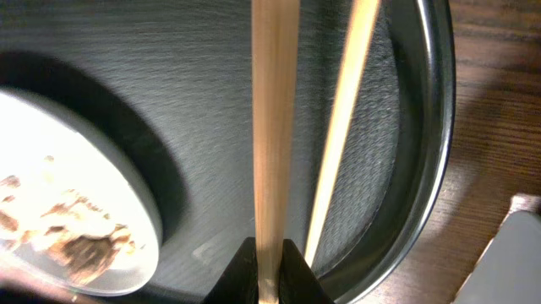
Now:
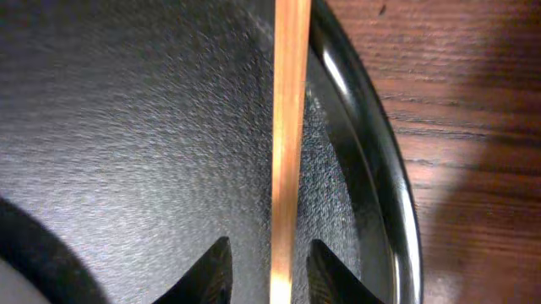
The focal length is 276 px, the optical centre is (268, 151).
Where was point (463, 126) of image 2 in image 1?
[511, 27]
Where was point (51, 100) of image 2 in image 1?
out of view
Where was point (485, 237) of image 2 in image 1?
[506, 132]
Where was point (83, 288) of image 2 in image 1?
[162, 164]
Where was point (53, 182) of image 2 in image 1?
[144, 71]
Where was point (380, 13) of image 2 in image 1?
out of view
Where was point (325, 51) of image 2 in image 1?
out of view
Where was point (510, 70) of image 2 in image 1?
out of view
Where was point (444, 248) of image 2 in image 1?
[468, 141]
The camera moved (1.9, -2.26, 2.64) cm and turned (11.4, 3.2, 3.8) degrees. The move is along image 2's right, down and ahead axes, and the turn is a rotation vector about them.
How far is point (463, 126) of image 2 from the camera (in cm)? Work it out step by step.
Match in image 1: (511, 27)
Lens distortion: small
Without the rotation = (511, 27) rotated by (-11.4, -3.2, -3.8) degrees = (464, 79)
Shift in y = 79 - 126 = -47 px
Pixels from centre = 79 - 151 = -72 px
Depth = (focal length * move down - pixels from centre * move ahead) / shift = (276 * (-2.26) - (-72) * 2.64) / (-47) = (-623.76 - (-190.08)) / (-47) = -433.68 / (-47) = 9.2 cm
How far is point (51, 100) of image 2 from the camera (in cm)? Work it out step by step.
Match in image 1: out of view, so can't triangulate
Depth ~ 10.7 cm
